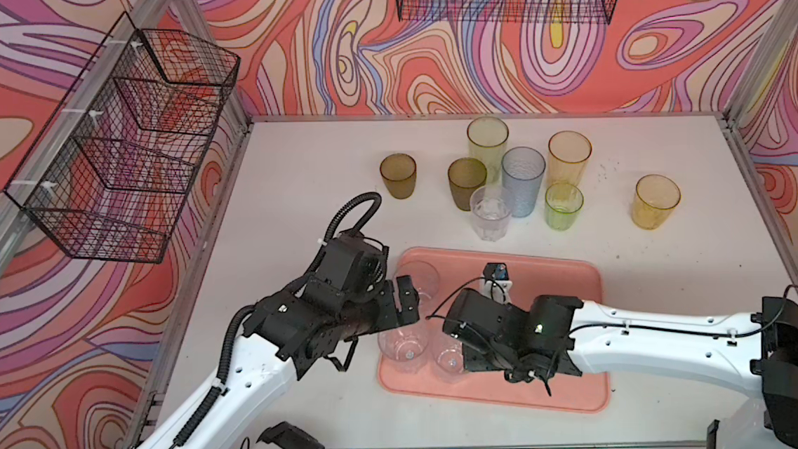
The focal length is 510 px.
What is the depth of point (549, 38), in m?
1.12
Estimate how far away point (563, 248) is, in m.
1.01
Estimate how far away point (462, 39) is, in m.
1.12
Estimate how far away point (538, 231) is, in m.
1.04
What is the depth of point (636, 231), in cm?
104.1
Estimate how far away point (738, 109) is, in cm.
123.2
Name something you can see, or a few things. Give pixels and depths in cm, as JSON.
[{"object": "olive brown short cup", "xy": [467, 175], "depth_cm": 104.8}, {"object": "brown short cup", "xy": [399, 171], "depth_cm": 103.7}, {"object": "green short cup", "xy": [562, 205], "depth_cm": 106.3}, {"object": "tall orange cup", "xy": [568, 152], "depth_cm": 98.9}, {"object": "tall blue cup", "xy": [523, 166], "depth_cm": 102.5}, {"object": "amber cup", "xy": [656, 196], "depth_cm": 99.3}]
